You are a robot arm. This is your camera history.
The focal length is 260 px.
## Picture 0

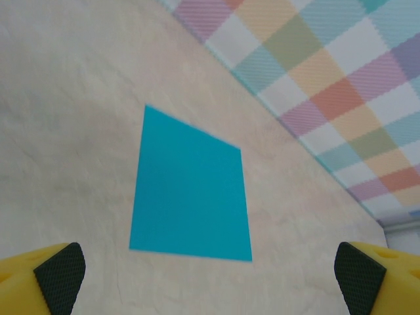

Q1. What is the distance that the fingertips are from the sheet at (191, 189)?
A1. 26.4 centimeters

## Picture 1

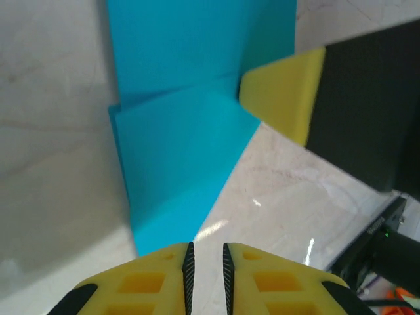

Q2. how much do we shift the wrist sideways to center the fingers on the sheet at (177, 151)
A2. 1.3 centimeters to the left

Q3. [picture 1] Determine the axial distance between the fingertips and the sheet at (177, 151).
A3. 3.0 centimeters

